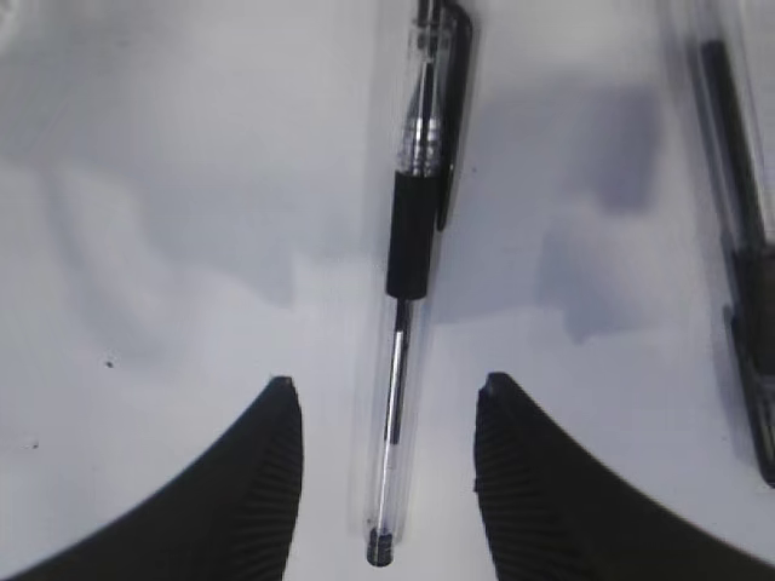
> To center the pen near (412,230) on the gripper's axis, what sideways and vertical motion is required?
The gripper should go 0.7cm to the right and 2.5cm up.
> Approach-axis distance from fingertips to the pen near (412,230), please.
2.8cm.
